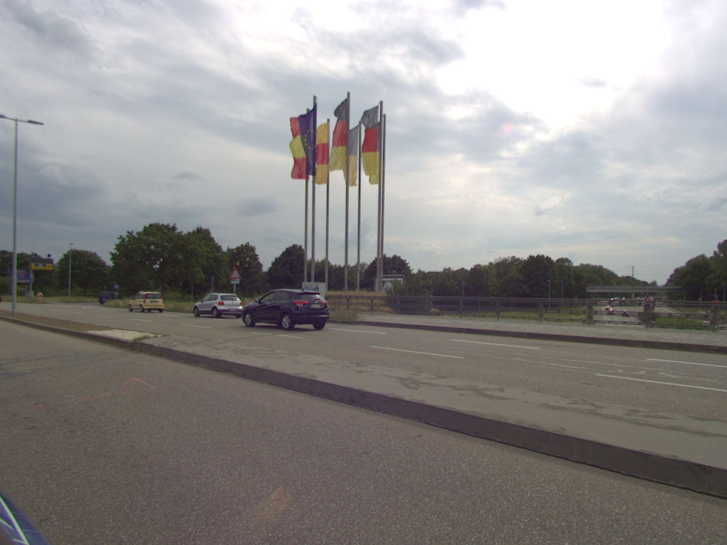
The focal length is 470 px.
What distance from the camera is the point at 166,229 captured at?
255 ft

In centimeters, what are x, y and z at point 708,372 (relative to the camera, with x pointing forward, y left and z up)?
(833, -627, -176)

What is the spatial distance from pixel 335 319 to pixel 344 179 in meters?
34.9

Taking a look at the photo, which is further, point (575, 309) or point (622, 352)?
point (575, 309)

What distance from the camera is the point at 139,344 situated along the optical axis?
34.5 ft

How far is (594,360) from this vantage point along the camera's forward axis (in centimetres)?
975

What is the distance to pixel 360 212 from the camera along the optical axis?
52.8m

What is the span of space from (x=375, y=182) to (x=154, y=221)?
4679 cm

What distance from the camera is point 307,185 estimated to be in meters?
49.5

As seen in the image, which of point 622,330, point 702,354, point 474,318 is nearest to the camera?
point 702,354

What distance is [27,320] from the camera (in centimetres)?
1940

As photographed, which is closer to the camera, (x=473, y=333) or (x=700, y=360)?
(x=700, y=360)

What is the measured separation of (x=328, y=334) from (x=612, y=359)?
7.92 metres

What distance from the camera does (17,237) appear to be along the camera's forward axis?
85.4 ft

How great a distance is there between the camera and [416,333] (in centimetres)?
1604

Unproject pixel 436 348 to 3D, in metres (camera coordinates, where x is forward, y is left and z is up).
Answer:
(11.29, -1.76, -1.76)

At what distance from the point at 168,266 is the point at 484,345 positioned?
228 ft

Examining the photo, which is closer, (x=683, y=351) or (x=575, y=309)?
(x=683, y=351)

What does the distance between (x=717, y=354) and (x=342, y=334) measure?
10.0 metres

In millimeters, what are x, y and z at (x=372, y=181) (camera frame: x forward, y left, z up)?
(48984, -1014, 9166)

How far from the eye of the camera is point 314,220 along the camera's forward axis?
151 feet

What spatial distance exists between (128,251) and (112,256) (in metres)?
6.33

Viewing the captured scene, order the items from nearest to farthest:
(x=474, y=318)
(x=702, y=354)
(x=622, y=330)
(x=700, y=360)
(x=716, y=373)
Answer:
1. (x=716, y=373)
2. (x=700, y=360)
3. (x=702, y=354)
4. (x=622, y=330)
5. (x=474, y=318)
